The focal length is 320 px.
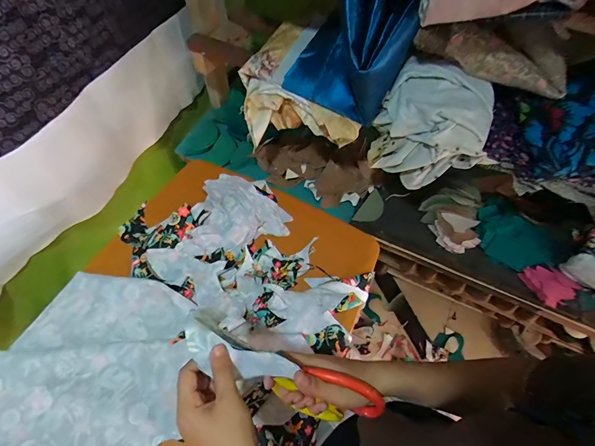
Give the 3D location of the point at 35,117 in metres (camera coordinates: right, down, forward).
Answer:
(-0.441, -0.177, 0.543)

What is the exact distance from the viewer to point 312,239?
650 mm

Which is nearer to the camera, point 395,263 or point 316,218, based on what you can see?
point 316,218

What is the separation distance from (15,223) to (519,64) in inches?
36.99

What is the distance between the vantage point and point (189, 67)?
849 mm

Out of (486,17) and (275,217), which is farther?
(275,217)

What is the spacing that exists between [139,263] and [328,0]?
1.873 ft

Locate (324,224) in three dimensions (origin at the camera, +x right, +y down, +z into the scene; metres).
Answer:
(0.054, 0.002, 0.659)

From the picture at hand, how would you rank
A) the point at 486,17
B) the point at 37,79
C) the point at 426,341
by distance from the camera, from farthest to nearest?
the point at 426,341
the point at 37,79
the point at 486,17

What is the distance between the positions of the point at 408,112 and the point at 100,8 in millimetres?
584

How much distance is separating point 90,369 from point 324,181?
0.62 meters

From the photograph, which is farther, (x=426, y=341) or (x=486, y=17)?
(x=426, y=341)

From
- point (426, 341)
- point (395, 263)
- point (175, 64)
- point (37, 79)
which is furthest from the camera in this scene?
point (426, 341)

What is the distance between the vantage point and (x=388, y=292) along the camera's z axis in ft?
4.43

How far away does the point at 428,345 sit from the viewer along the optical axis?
117.8 cm

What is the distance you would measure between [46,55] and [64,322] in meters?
0.44

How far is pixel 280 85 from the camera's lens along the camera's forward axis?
0.59 meters

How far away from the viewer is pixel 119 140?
74.9 cm

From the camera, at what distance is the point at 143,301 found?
21.83 inches

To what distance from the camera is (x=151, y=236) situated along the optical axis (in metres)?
0.61

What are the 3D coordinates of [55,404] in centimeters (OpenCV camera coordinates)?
(-36.3, 27.1, 48.2)

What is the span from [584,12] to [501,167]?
9.59 inches

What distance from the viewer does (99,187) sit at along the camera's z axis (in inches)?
29.18
